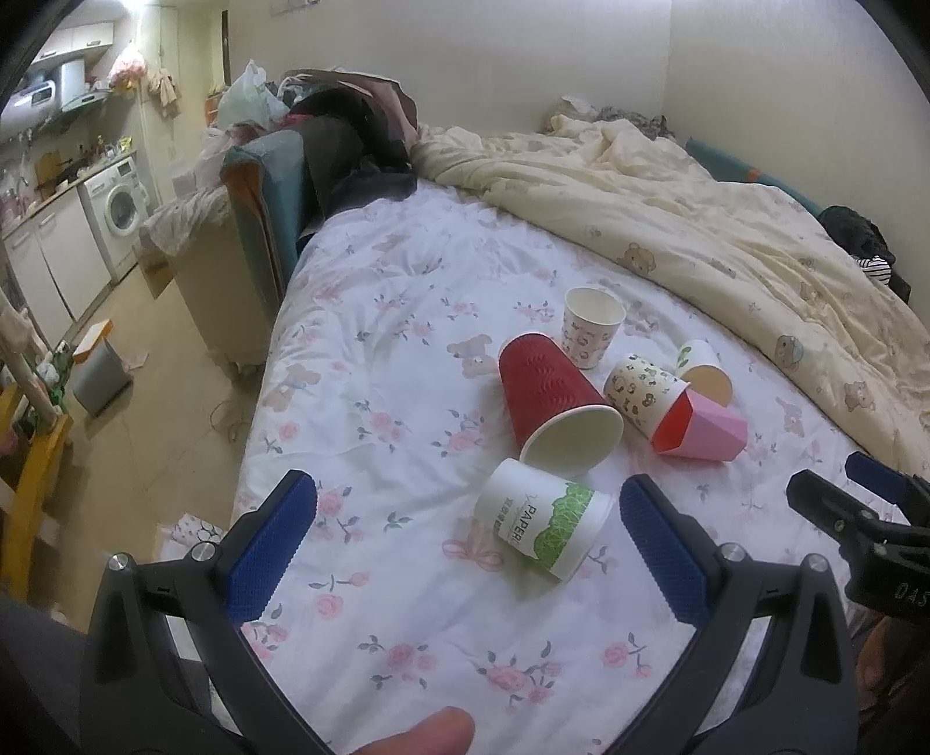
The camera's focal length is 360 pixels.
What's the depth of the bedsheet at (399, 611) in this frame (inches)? I'd estimate 7.9in.
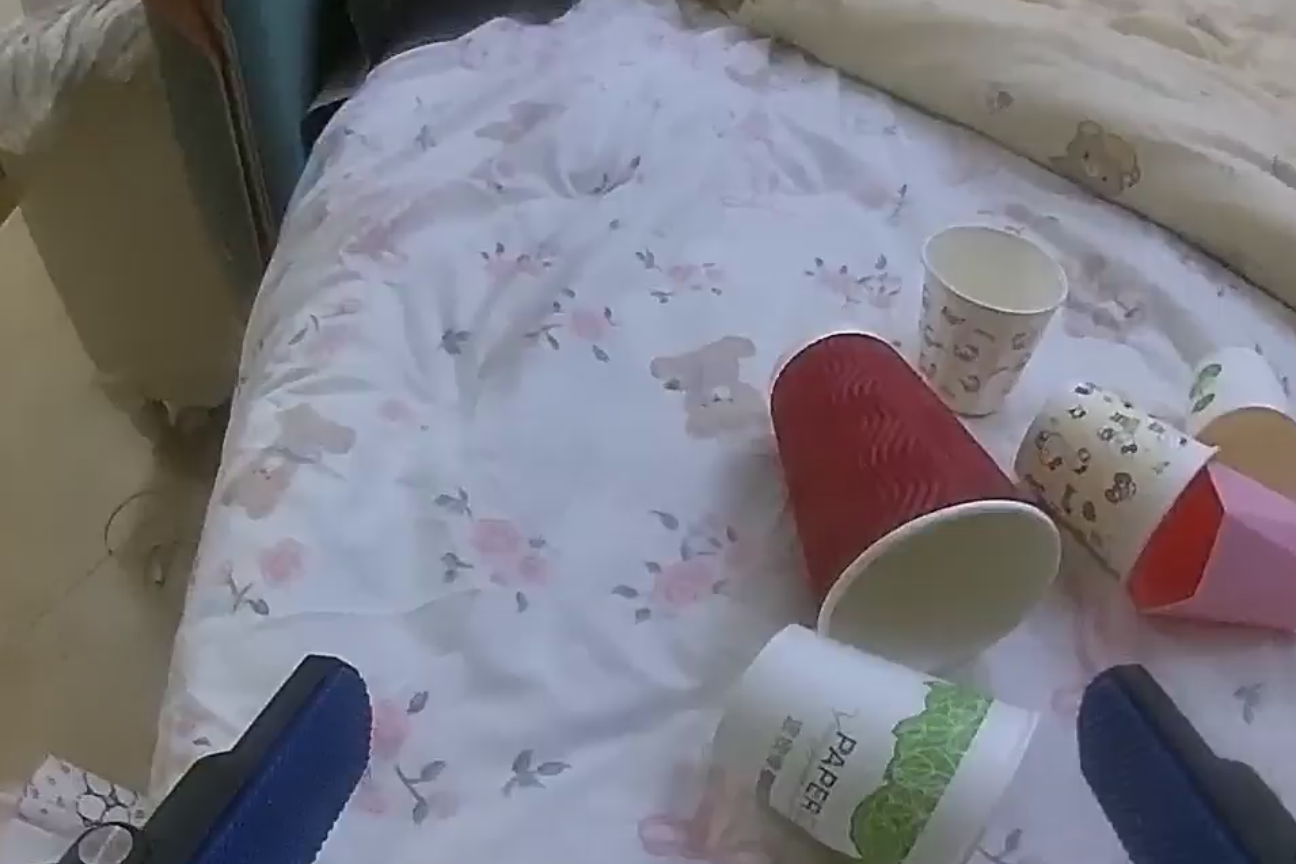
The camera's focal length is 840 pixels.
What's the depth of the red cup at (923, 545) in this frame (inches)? I'd estimate 10.2in.
